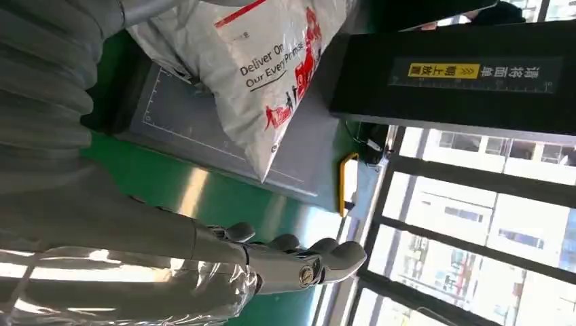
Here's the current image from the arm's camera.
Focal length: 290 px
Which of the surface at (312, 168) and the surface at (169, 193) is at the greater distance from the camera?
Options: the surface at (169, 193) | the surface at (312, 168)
the surface at (312, 168)
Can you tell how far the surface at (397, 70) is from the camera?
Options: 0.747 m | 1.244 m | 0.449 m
0.449 m
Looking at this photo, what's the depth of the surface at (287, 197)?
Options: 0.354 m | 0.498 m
0.498 m
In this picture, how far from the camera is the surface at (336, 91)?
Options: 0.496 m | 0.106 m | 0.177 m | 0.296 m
0.496 m
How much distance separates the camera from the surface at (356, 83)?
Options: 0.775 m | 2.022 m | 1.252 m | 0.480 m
0.480 m
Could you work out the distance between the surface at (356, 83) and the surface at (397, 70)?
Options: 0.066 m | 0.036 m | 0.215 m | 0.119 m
0.066 m
